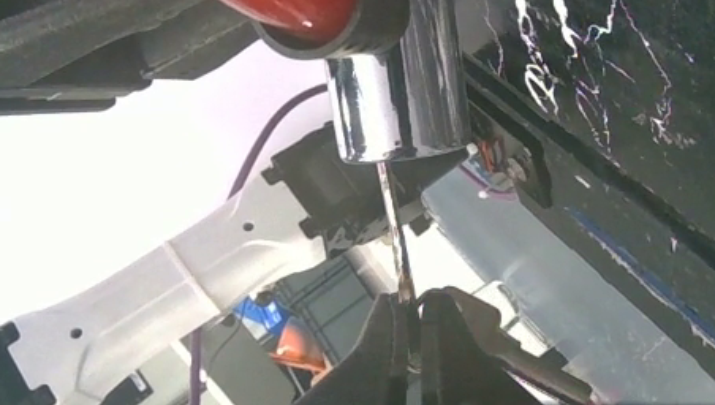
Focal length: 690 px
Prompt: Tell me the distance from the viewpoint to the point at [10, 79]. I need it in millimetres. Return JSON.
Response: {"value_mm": 130}

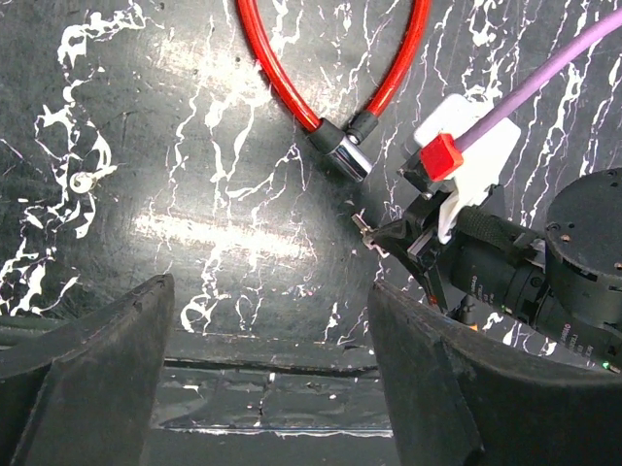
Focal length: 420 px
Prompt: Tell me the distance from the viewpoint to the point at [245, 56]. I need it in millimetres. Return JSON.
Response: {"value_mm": 318}

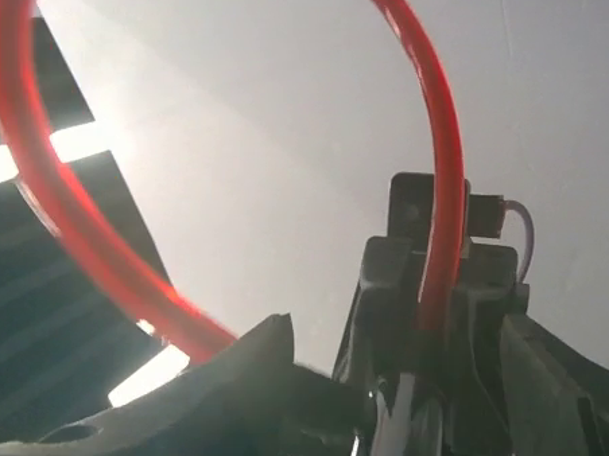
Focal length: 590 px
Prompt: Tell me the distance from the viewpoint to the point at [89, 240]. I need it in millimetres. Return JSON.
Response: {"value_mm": 168}

